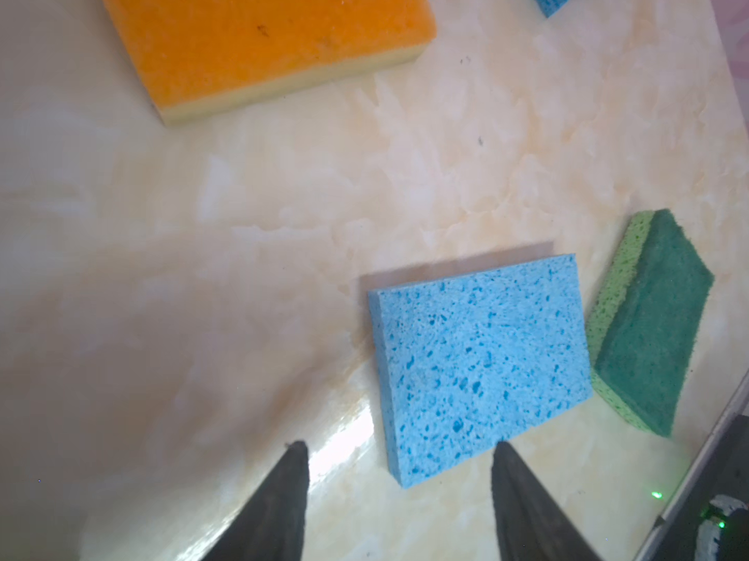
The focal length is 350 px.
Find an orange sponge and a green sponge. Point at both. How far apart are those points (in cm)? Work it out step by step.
Orange sponge: at (240, 27), depth ~ 11.7 cm
Green sponge: at (644, 320), depth ~ 20.6 cm
Gap in the image plane ~ 22.7 cm
Depth gap = 20.6 - 11.7 = 8.9 cm
Total distance = sqrt(gap in the image plane**2 + depth gap**2) = sqrt(22.7**2 + 8.9**2) = 24.4 cm
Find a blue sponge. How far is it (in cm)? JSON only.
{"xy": [481, 342], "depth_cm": 16.0}
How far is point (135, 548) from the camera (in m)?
0.111
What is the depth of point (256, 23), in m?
0.119
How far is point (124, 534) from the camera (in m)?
0.110
